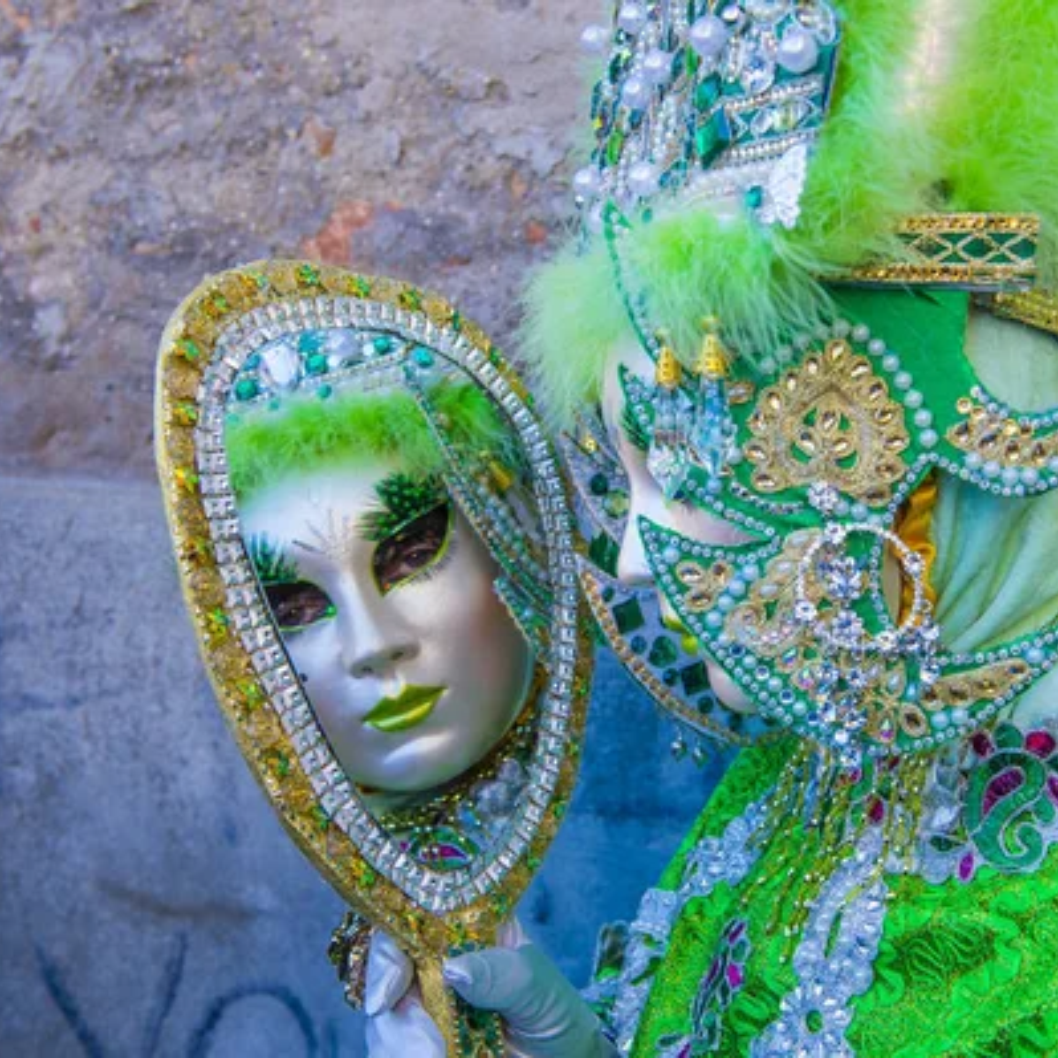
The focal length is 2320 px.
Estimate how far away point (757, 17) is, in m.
1.03
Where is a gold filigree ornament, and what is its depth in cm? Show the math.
Location: (828, 428)
Endpoints: (749, 422), (908, 433)
Size in the image = sqrt((908 - 749)^2 + (433 - 422)^2) = 159 px
Physical size ≈ 7.2 cm
Distance from the camera = focal length * physical size / size in the image = 2320 * 7.2 / 159 = 105.1 cm
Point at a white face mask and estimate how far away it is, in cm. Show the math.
Location: (661, 513)
Endpoints: (611, 353), (735, 711)
Size in the image = sqrt((735 - 611)^2 + (711 - 353)^2) = 379 px
Physical size ≈ 17.8 cm
Distance from the camera = focal length * physical size / size in the image = 2320 * 17.8 / 379 = 109.0 cm
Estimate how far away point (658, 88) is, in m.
1.09
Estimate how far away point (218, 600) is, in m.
1.11
